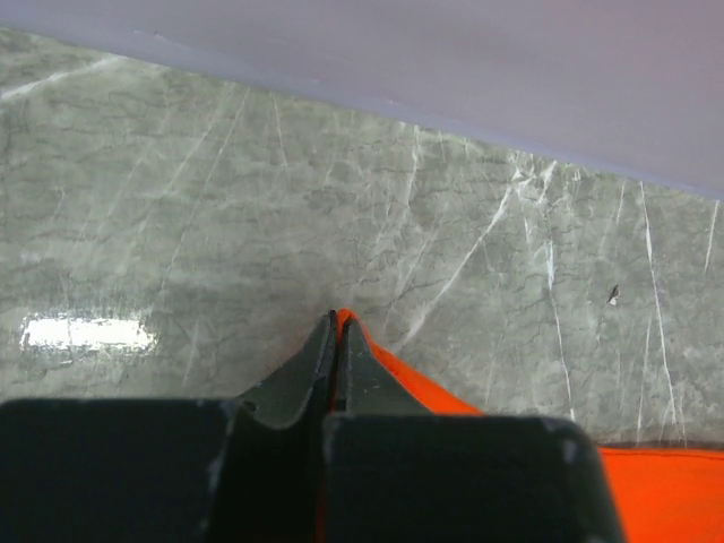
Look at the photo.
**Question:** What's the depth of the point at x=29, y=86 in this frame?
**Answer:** 0.191 m

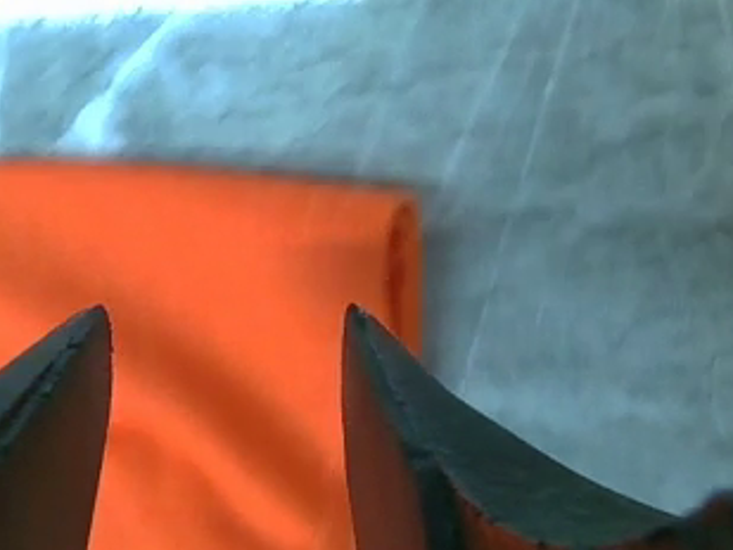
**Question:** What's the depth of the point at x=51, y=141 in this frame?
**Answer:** 0.206 m

